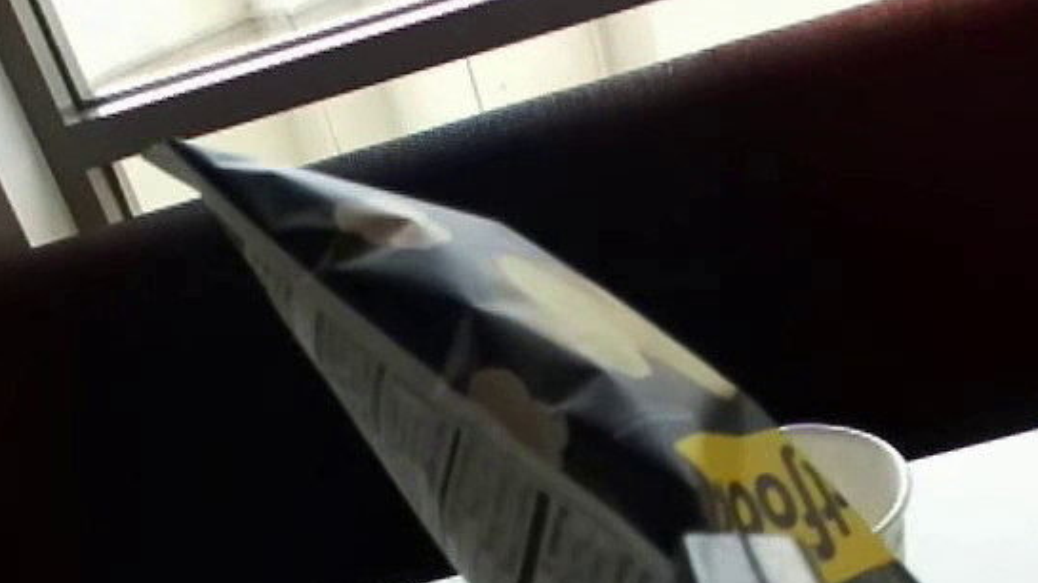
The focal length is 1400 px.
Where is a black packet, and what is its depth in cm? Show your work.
Pixel: (572, 374)
Opposite edges: (417, 518), (663, 332)
Span in the image = sqrt((663 - 417)^2 + (518 - 332)^2) = 308 px
Physical span ≈ 4.4 cm
Depth = focal length * physical span / span in the image = 1400 * 4.4 / 308 = 20.0 cm
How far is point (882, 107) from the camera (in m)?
1.01
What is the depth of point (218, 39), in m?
1.36
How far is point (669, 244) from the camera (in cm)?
105.1
